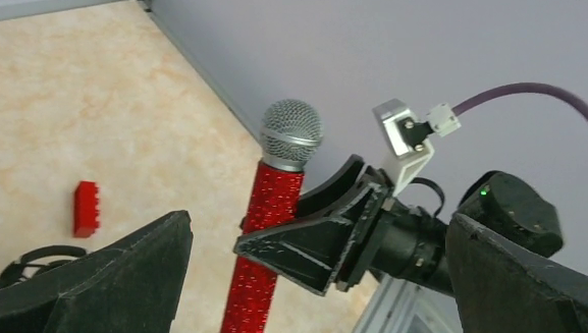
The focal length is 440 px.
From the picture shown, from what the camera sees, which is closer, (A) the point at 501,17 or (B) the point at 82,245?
(B) the point at 82,245

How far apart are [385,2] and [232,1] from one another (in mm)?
292

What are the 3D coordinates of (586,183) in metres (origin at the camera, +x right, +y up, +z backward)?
(0.441, -0.026, -0.638)

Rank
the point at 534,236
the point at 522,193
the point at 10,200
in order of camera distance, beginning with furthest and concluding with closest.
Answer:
the point at 10,200, the point at 522,193, the point at 534,236

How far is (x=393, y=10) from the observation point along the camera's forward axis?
671 millimetres

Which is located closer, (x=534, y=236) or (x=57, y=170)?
(x=534, y=236)

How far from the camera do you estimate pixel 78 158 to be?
1.994 ft

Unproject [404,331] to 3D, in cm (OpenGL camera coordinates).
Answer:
(20.2, -30.2, -79.3)

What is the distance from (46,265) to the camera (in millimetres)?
516

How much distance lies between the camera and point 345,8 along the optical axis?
708 mm

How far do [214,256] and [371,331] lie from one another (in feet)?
1.009

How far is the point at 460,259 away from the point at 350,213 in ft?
0.662

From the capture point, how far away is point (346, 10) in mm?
709

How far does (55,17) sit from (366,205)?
2.066 ft

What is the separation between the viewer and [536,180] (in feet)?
2.211

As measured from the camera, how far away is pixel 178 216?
141 mm

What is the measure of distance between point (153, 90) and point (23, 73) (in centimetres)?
18.6

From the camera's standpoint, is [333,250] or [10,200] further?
[10,200]

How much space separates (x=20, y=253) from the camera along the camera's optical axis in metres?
0.509

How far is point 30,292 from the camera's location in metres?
0.083

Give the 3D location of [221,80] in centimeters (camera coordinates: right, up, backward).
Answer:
(-14.3, 17.1, -88.7)

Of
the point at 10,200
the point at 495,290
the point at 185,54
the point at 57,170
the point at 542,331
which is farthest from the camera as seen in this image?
the point at 185,54

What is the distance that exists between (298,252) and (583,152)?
510 millimetres
